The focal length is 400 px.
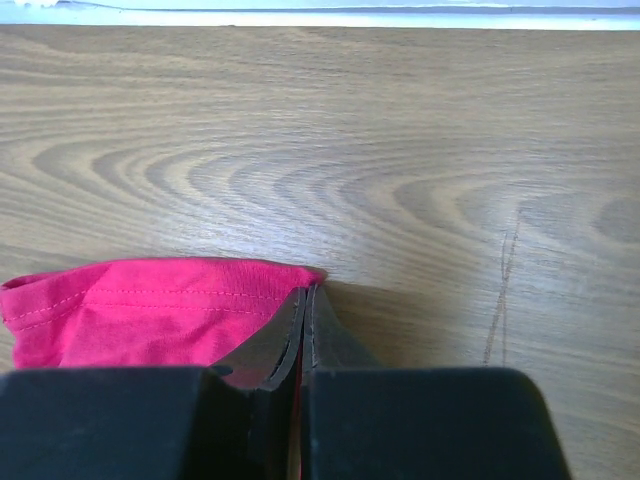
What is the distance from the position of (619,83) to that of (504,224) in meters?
0.06

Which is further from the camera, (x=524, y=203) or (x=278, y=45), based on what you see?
(x=278, y=45)

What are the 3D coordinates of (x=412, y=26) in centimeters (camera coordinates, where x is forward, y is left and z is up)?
(14.0, -3.2, 7.7)

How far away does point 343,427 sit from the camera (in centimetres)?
3.1

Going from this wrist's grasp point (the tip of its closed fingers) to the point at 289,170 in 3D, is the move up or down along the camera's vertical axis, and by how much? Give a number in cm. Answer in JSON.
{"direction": "up", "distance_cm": 4.7}

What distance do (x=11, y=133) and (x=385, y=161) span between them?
7.22 inches

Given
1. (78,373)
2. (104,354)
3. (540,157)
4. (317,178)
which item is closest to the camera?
(78,373)

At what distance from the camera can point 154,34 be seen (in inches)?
6.65

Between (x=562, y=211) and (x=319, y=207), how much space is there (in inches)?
3.27

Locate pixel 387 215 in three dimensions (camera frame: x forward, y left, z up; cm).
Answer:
(14.4, -2.4, 1.0)

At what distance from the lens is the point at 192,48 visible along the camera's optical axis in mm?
164

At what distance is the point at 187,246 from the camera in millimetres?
166

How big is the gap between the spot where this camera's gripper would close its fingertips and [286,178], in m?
0.04

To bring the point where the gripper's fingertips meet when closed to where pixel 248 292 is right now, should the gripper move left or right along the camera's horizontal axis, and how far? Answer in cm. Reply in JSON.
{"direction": "left", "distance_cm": 2.4}

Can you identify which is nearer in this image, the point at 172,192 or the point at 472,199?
the point at 472,199

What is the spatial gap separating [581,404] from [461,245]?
0.07 metres

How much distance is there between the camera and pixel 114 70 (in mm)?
175

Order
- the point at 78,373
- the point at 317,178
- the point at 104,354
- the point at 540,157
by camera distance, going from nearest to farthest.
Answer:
the point at 78,373 < the point at 540,157 < the point at 317,178 < the point at 104,354

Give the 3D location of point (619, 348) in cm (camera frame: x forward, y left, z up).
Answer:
(12.5, -9.5, -3.4)

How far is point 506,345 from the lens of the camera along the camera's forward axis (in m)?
0.13

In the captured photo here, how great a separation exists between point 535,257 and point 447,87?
0.215 ft

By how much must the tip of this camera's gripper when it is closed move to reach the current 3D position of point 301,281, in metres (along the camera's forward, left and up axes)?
(0.003, 0.003, 0.004)

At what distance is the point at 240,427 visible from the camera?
0.152 ft

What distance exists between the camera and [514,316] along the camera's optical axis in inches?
5.26

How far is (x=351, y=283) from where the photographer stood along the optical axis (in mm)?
148

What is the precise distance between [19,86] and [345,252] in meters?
0.18

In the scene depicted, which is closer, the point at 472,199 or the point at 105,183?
the point at 472,199
